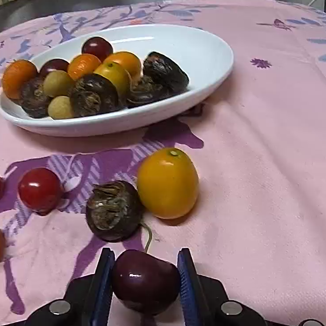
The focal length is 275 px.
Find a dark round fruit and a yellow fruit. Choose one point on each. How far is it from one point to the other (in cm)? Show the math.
Dark round fruit: at (114, 210), depth ≈ 15.3 cm
Yellow fruit: at (167, 183), depth ≈ 14.2 cm
Offset in the image plane ≈ 3.3 cm
Depth offset = 15.3 − 14.2 = 1.1 cm
Distance = √(offset in the image plane² + depth offset²) = √(3.3² + 1.1²) = 3.5 cm
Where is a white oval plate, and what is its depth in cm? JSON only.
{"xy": [212, 62], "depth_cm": 26.7}
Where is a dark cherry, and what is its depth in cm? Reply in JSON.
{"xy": [144, 284], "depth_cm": 10.3}
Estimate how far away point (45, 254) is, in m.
0.157
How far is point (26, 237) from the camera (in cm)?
16.7
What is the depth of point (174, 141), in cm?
21.1
